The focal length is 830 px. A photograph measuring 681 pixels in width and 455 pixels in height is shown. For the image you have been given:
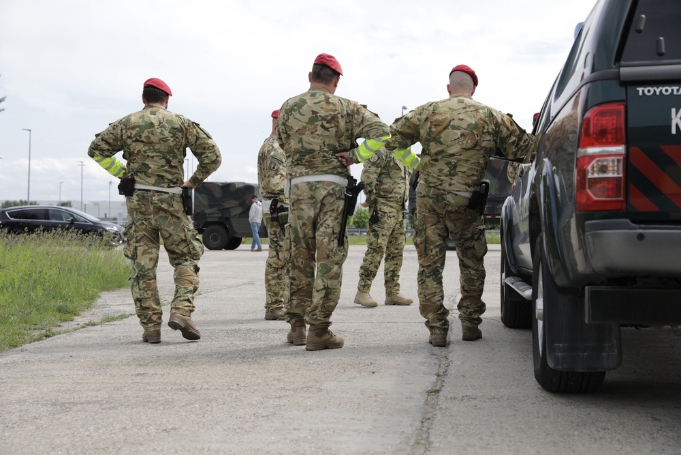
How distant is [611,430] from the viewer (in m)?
3.47

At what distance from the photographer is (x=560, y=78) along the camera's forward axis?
4.59 meters

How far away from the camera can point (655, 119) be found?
3.21 m

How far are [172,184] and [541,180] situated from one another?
3.25m

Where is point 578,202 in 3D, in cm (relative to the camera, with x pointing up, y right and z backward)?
(10, 94, -331)

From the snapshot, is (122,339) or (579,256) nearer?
(579,256)

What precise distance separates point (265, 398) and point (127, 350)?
2.08 metres

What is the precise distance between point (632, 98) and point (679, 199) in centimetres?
43

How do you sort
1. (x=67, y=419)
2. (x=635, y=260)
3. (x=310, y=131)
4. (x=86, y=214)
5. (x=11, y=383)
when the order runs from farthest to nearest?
(x=86, y=214) → (x=310, y=131) → (x=11, y=383) → (x=67, y=419) → (x=635, y=260)

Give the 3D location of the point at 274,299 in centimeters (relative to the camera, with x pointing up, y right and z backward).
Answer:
(-67, -61, -777)

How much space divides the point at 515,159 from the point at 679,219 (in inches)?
110

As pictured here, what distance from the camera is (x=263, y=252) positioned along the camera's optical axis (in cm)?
2352

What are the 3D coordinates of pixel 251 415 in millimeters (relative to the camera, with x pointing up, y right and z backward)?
(-856, -405, -3797)

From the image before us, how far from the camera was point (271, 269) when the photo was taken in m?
7.76

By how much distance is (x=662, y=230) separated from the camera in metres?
3.16

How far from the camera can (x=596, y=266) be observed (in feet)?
10.7

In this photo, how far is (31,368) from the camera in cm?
514

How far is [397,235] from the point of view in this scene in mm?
8875

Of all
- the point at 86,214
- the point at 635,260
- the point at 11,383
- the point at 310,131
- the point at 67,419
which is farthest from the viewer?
the point at 86,214

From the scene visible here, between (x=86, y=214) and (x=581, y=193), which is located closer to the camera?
(x=581, y=193)

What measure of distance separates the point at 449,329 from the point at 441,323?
39.5 inches

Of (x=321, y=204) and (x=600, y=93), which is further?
(x=321, y=204)

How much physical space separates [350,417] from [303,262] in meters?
2.39
